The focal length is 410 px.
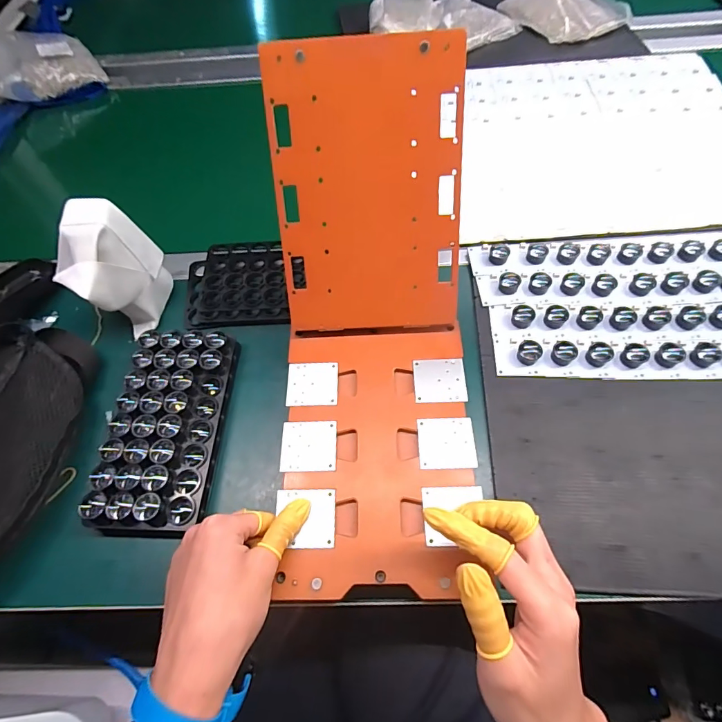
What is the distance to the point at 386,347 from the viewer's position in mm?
408

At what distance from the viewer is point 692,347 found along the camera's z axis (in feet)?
1.335

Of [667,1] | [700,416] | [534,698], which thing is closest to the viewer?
[534,698]

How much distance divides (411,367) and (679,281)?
307 millimetres

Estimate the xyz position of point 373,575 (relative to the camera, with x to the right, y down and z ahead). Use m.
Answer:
(0.009, 0.162, 0.312)

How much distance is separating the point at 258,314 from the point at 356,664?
1.260ft

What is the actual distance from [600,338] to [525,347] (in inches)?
3.36

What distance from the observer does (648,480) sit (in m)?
0.359

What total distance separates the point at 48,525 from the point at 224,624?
21.8 cm

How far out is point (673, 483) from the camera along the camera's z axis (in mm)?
358

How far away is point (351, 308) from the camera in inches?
15.77

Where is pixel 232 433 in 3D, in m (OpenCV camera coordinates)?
(-0.128, 0.072, 0.410)

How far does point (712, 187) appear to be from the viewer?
51.3cm

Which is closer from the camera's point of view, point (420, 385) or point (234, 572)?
point (234, 572)

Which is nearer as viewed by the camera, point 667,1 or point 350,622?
point 350,622

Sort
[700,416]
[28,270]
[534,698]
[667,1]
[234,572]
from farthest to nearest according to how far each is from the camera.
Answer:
1. [667,1]
2. [28,270]
3. [700,416]
4. [234,572]
5. [534,698]

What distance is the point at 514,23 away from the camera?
722 millimetres

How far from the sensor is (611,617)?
2.421 feet

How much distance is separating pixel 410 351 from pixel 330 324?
0.082 m

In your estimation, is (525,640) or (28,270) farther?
(28,270)

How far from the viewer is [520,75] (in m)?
0.653

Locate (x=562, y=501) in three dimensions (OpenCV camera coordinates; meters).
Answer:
(0.174, 0.121, 0.356)

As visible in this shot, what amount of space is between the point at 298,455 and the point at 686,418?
14.20 inches
